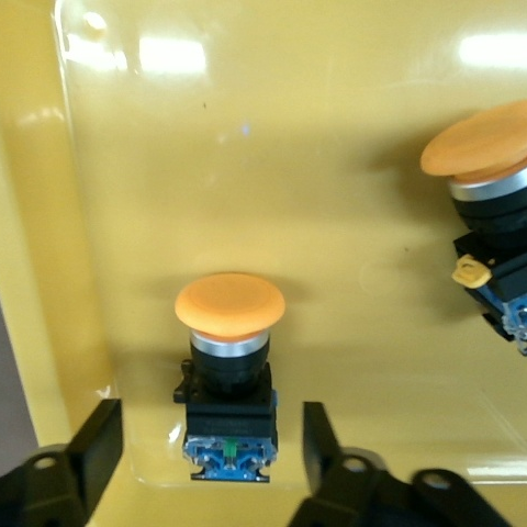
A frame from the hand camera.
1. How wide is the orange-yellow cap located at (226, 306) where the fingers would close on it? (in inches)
1.6 inches
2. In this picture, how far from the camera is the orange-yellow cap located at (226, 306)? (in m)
0.158 meters
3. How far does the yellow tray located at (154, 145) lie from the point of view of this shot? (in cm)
16.1 centimeters
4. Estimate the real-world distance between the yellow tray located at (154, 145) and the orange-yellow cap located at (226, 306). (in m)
0.067 meters
